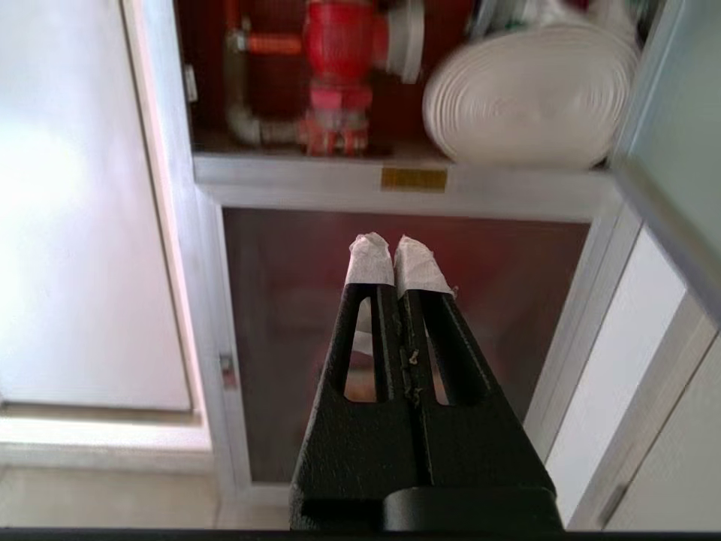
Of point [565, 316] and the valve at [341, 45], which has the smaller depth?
the valve at [341, 45]

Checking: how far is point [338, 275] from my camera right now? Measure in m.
about 0.798 meters

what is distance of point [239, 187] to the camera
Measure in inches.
about 27.8 inches

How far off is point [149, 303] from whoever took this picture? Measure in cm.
about 108.6 centimeters

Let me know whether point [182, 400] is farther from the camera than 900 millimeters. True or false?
true

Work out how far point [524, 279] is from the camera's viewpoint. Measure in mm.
about 795 millimeters

